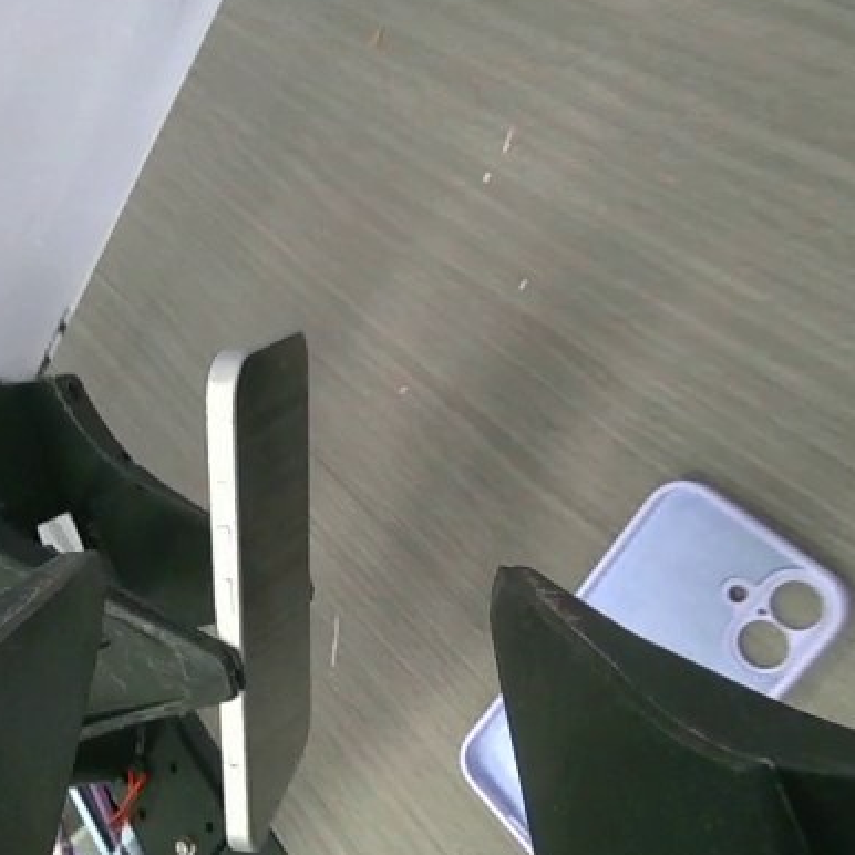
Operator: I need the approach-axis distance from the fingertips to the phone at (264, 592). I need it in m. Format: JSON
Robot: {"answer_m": 0.044}
